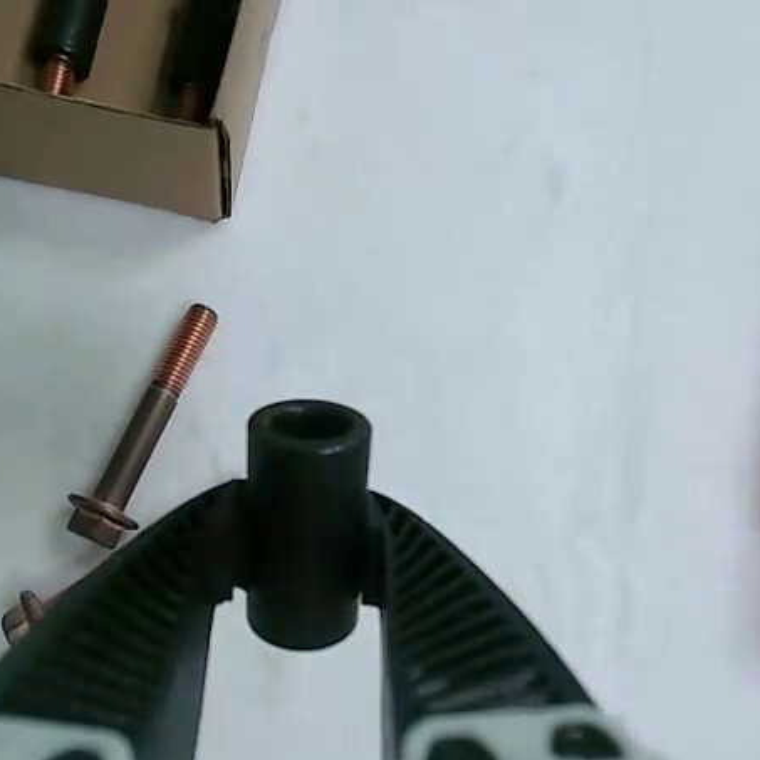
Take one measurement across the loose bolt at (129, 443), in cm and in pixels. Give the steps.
Physical size ≈ 6.7 cm
Edge pixels: (92, 538), (176, 328)
Apparent size = √((176 - 92)² + (538 - 328)²) = 226 px
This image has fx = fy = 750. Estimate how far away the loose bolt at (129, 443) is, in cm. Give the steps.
Distance = focal length · physical size / apparent size = 750 · 6.7 / 226 = 22.2 cm
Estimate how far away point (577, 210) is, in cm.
25.1
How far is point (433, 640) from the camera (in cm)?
9.6
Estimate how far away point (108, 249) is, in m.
0.234
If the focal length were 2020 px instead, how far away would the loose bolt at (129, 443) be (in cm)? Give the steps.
Distance = focal length · physical size / apparent size = 2020 · 6.7 / 226 = 59.9 cm
